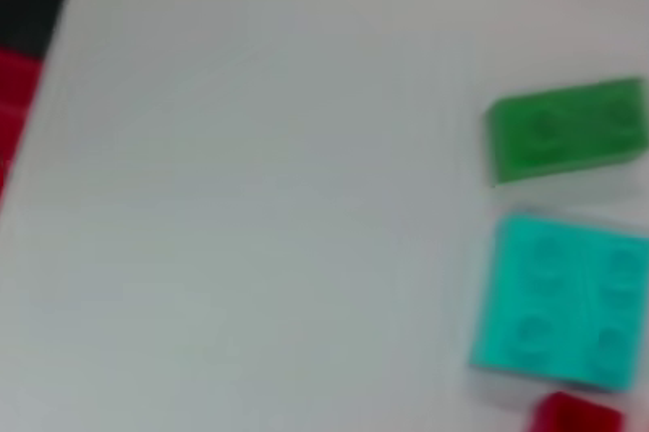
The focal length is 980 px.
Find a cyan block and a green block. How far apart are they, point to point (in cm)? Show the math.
Cyan block: pixel (570, 283), depth: about 19.8 cm
Green block: pixel (578, 128), depth: about 20.2 cm
Difference across the image: about 3.2 cm
Depth difference = 20.2 - 19.8 = 0.4 cm
Straight-line distance = sqrt(difference across the image^2 + depth difference^2) = sqrt(3.2^2 + 0.4^2) = 3.2 cm
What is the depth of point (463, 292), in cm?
20.8
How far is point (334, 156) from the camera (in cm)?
21.1
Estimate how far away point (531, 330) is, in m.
0.20
